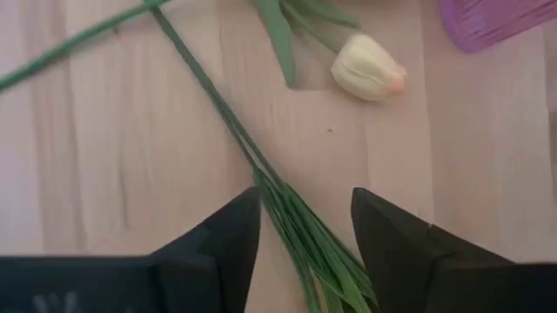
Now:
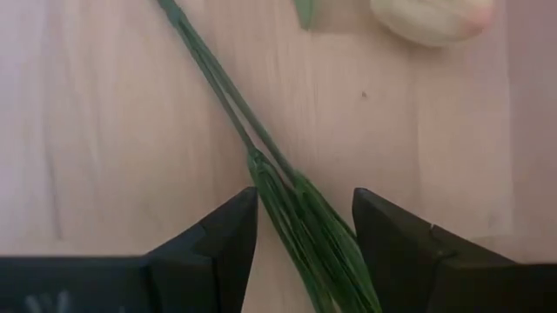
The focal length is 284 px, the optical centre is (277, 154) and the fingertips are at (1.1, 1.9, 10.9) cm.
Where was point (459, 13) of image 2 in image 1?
[382, 83]
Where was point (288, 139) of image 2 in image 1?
[279, 159]
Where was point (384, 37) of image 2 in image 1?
[342, 93]
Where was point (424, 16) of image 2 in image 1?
[362, 84]
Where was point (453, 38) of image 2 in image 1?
[385, 96]
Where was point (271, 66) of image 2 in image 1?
[268, 112]
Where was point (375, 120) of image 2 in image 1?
[338, 147]
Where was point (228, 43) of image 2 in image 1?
[239, 97]
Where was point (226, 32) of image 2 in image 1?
[238, 90]
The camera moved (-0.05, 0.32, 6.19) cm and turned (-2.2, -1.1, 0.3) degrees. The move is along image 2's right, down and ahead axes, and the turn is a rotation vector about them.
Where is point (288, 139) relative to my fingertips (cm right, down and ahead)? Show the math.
Match in image 1: (279, 159)
Lens distortion: small
Corrected for the turn = (279, 159) rotated by (2.2, 1.1, -0.3) degrees = (284, 148)
Parallax in y = 148 - 139 = 9 px, too small to triangulate
Estimated depth: about 12.3 cm
Right of the camera = (x - centre x) * depth / focal length = (288 - 277) * 12.3 / 284 = 0.5 cm
Down from the camera = (y - centre y) * depth / focal length = (139 - 154) * 12.3 / 284 = -0.6 cm
From the fingertips = (right, down, depth) - fingertips = (0.5, -0.6, 12.3) - (1.1, 1.9, 10.9) = (-0.6, -2.5, 1.4) cm
Would the fingertips close on that exact spot? no
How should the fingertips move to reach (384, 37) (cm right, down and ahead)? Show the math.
Match in image 1: (342, 93)
Lens distortion: small
Corrected for the turn = (342, 93) rotated by (2.2, 1.1, -0.3) degrees = (348, 81)
Parallax in y = 81 - 37 = 44 px
Pixels from centre = 81 - 154 = -73 px
Depth = (focal length * move down - pixels from centre * move ahead) / parallax = (284 * 0.32 - (-73) * 6.19) / 44 = (90.88 - (-451.87)) / 44 = 542.75 / 44 = 12.3 cm
Right of the camera = (x - centre x) * depth / focal length = (384 - 277) * 12.3 / 284 = 4.6 cm
Down from the camera = (y - centre y) * depth / focal length = (37 - 154) * 12.3 / 284 = -5.1 cm
From the fingertips = (right, down, depth) - fingertips = (4.6, -5.1, 12.3) - (1.1, 1.9, 10.9) = (3.5, -7.0, 1.4) cm
Would the fingertips close on that exact spot? no
